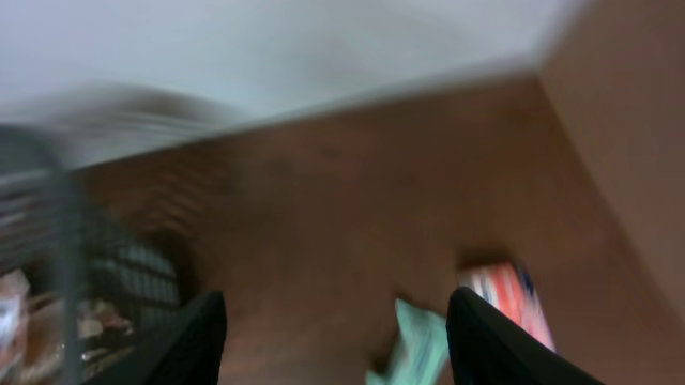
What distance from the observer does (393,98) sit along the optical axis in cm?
58.4

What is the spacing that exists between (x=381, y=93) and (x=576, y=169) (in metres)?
0.329

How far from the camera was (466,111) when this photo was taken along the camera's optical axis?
1.885ft

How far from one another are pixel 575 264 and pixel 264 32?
0.516 metres

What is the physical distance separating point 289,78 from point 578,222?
470 mm

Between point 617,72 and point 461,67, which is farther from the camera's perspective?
point 461,67

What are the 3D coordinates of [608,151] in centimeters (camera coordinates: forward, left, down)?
(49.5, -38.8, -5.7)

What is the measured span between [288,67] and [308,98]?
85 mm

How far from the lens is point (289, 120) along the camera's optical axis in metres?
0.572

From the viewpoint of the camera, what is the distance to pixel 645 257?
0.483 m

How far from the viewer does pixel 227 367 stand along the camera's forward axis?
44.6cm

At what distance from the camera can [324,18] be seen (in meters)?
0.402

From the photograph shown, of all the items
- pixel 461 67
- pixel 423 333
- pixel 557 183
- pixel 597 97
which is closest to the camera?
pixel 423 333

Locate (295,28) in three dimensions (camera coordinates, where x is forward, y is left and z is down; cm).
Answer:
(40.5, 5.1, -19.0)

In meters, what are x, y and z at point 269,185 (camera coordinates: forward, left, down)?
(0.533, 0.107, -0.008)

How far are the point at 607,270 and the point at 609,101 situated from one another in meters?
0.236

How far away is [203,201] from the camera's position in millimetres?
525

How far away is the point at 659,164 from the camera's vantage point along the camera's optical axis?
43.1 centimetres

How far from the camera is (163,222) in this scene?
0.514 metres

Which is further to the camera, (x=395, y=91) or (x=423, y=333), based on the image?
(x=395, y=91)

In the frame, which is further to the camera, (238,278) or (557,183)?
(557,183)

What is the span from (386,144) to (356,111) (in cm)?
7.8

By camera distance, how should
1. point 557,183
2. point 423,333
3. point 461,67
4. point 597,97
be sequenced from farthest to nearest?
point 461,67 > point 557,183 > point 597,97 > point 423,333
